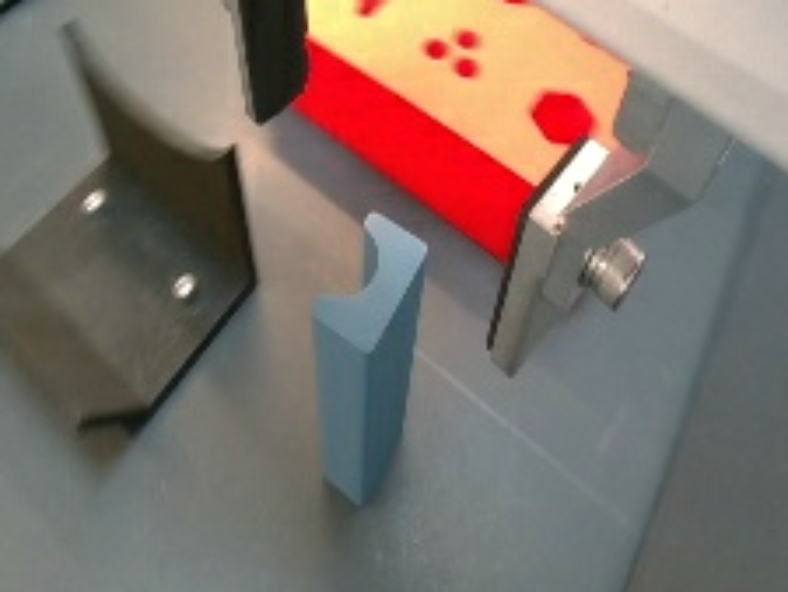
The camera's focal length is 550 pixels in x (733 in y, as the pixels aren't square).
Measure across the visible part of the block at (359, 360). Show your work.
Actual span ≈ 10.3 cm
Edge pixels: (341, 493), (379, 216)
Span in pixels = √((379 − 341)² + (493 − 216)²) = 280 px
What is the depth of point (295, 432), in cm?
26.2
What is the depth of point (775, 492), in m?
0.208
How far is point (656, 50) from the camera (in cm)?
6.5
